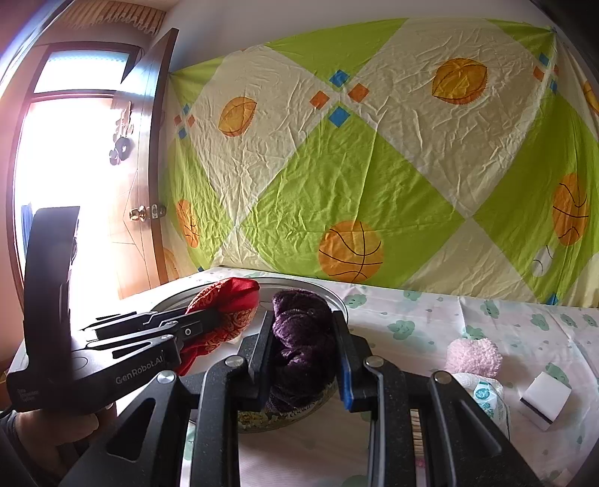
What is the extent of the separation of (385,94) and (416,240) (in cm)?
30.8

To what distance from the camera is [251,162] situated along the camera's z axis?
21.41 inches

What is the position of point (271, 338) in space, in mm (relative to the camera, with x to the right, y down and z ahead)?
(-13, 35, 94)

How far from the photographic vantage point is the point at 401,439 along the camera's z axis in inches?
1.56

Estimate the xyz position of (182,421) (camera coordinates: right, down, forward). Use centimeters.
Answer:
(-3.9, 5.4, 5.4)

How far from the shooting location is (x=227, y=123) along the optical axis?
55.1cm

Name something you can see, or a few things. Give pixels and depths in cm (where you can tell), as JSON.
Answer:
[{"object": "pouch", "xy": [239, 292], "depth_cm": 18.2}, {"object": "pink fluffy ball", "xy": [473, 355], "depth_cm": 18.4}, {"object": "white sponge block", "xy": [544, 397]}, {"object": "purple velvet scrunchie", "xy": [303, 330], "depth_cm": 9.5}, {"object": "tissue pack", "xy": [486, 397]}, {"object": "wooden door", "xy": [146, 168], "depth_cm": 69.9}]

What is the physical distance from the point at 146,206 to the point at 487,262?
43.03 inches

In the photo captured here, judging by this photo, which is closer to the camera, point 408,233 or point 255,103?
point 408,233

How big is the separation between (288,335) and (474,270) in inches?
18.52

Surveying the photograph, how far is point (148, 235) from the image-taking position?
0.77 meters

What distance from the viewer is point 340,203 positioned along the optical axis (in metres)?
0.47

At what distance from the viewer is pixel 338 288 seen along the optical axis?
1.663 feet

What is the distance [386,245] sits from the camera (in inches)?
17.72

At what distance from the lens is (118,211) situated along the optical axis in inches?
35.82

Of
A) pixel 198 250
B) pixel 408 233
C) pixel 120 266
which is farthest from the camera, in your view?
pixel 120 266

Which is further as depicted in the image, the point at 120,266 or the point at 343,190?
the point at 120,266

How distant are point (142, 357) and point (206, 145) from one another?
68.8cm
